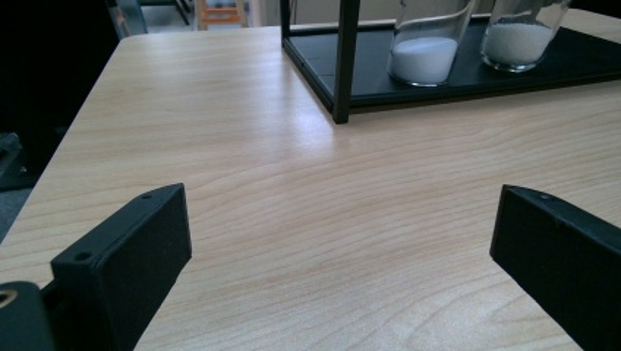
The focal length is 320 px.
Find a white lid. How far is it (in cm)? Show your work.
Location: (525, 28)
Opposite edges: (517, 24), (517, 65)
Size in the image = 65 - 24 = 41 px
True size ~ 3.7 cm
Depth = focal length * true size / size in the image = 320 * 3.7 / 41 = 28.9 cm
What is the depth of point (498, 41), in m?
0.31
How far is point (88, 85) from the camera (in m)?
1.16
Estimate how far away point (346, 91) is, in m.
0.24
